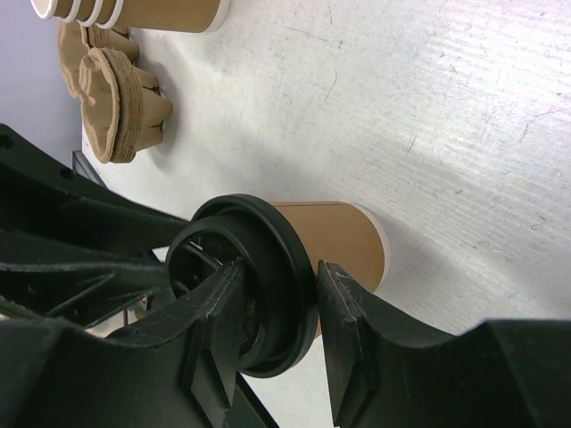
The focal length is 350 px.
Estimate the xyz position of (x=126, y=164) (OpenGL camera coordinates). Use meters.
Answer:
(-0.231, 0.071, -0.513)

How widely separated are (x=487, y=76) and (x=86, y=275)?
224mm

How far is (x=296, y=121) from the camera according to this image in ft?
0.834

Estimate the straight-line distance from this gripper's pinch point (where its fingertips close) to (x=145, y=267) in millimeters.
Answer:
79

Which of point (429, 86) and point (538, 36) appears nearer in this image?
point (538, 36)

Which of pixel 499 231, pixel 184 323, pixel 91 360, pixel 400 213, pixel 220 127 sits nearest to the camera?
pixel 91 360

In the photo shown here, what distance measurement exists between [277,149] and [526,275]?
0.181 metres

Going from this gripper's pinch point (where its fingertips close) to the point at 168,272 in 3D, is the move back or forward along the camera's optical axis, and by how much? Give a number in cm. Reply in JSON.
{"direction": "forward", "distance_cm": 2.7}

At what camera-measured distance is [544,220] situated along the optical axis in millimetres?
154

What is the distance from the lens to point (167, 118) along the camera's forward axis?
399 millimetres

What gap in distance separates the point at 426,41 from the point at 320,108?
7.7cm

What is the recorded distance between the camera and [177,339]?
7.2cm

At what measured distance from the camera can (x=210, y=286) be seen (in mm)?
113

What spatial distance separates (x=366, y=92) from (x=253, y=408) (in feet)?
1.032

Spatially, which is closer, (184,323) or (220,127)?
(184,323)

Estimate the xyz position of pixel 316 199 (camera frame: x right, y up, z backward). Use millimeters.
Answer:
(23, 10, -250)

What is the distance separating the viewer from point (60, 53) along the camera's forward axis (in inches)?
17.57

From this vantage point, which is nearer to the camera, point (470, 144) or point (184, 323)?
point (184, 323)

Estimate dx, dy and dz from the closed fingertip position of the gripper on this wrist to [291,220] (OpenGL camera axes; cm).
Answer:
(0.6, 1.5, -0.7)

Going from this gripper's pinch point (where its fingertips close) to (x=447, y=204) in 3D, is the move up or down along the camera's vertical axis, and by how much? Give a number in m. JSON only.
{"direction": "up", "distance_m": 0.023}

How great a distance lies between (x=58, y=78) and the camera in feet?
2.019

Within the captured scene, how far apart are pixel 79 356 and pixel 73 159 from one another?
2.567 feet

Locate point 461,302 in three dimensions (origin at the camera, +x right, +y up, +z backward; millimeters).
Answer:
(94, -48, -185)

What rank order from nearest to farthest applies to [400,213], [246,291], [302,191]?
[246,291] < [400,213] < [302,191]

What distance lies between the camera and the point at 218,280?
0.120 metres

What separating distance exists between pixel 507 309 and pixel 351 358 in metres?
0.145

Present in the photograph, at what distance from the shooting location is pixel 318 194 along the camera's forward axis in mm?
249
